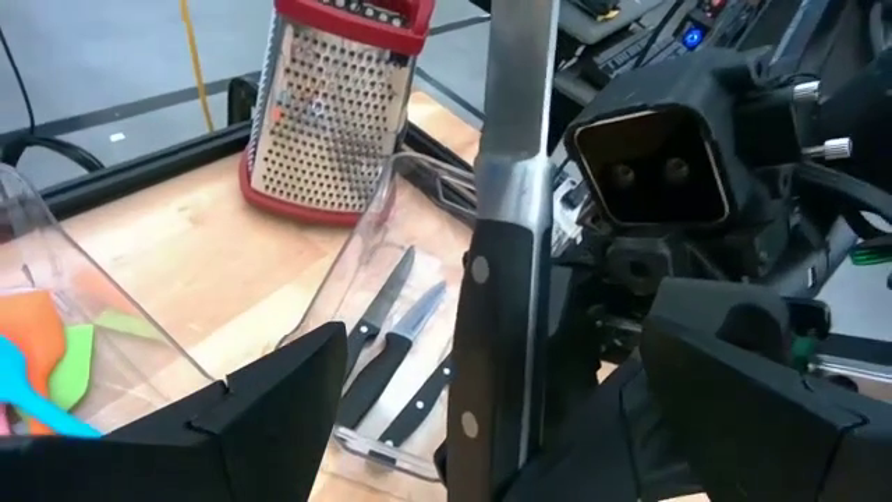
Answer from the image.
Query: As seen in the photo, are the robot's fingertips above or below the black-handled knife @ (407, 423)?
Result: In the photo, the robot's fingertips are above the black-handled knife @ (407, 423).
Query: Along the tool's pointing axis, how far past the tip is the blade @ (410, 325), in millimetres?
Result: That'd be 263 millimetres.
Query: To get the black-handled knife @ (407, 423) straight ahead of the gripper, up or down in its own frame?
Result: The gripper should go down.
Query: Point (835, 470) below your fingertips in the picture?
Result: Yes.
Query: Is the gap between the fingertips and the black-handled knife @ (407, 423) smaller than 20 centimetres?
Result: no
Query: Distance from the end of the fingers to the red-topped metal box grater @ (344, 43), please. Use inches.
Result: 11.8 inches away.
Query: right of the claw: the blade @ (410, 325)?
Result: no
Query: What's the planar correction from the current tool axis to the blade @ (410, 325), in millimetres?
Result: You'd move 46 millimetres left and 142 millimetres down.
